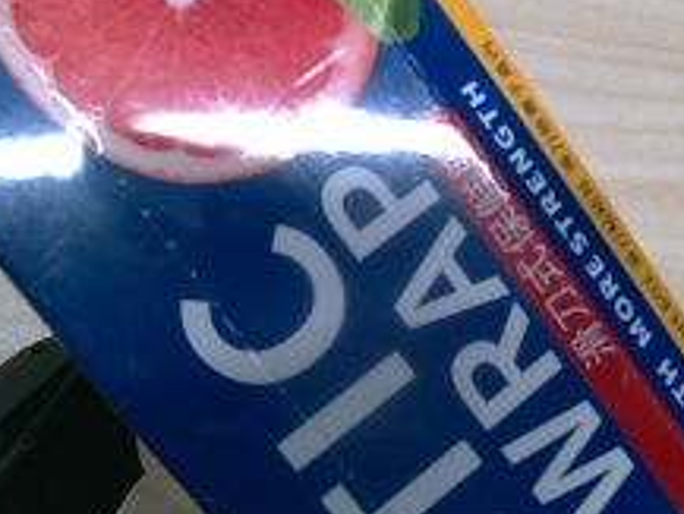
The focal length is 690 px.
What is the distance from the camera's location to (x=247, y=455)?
61mm

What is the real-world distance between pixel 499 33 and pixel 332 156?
8.0 cm

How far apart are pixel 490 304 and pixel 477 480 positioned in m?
0.017

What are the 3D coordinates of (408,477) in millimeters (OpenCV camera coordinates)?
(6, 21, 62)

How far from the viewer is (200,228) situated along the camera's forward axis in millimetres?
62

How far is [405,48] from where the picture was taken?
0.062m

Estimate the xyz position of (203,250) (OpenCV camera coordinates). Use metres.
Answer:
(-0.012, 0.000, 0.062)

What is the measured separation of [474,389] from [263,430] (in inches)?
0.79

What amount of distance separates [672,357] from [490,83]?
3.4cm

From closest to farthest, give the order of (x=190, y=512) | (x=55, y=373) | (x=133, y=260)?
(x=133, y=260) < (x=55, y=373) < (x=190, y=512)

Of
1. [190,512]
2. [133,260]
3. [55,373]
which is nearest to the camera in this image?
[133,260]

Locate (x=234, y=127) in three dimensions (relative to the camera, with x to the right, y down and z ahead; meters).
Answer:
(-0.010, -0.012, 0.063)

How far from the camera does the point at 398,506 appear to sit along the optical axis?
62 millimetres

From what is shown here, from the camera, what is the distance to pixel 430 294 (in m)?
0.064

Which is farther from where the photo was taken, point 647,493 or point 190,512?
point 190,512

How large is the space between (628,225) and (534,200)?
0.076 meters

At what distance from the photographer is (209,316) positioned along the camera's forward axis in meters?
0.062

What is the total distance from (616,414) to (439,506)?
0.020 metres

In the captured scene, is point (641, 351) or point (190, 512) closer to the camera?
point (641, 351)

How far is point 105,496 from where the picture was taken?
0.084 meters

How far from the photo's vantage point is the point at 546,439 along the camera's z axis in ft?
0.211

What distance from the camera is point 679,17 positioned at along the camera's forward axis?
141 mm

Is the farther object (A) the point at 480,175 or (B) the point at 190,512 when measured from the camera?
(B) the point at 190,512
